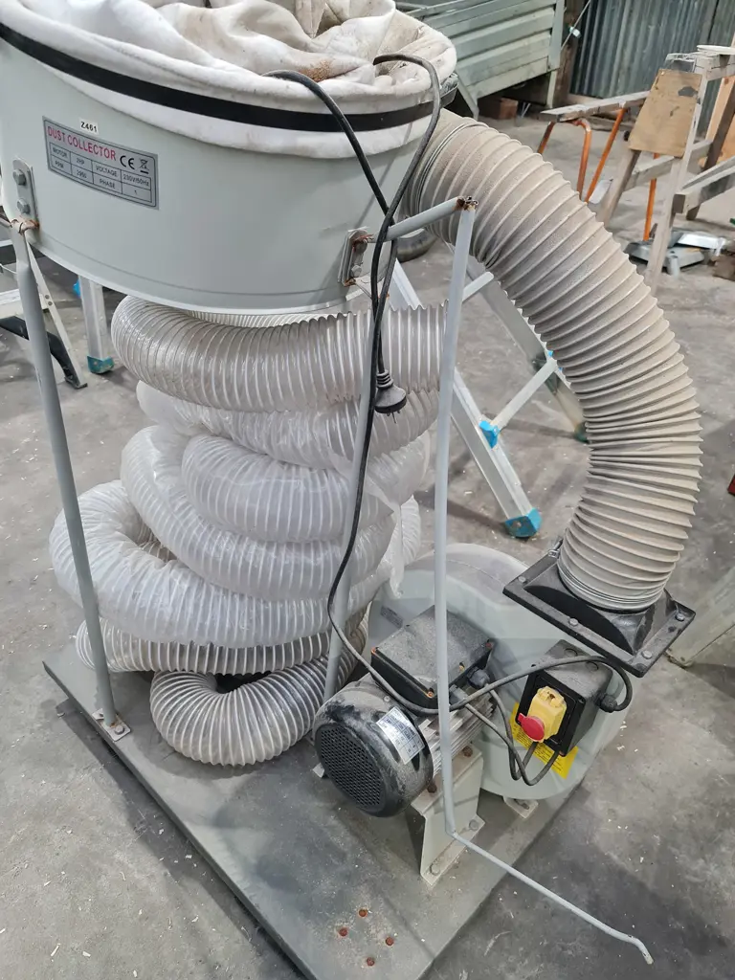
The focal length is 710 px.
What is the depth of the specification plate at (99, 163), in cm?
65.0
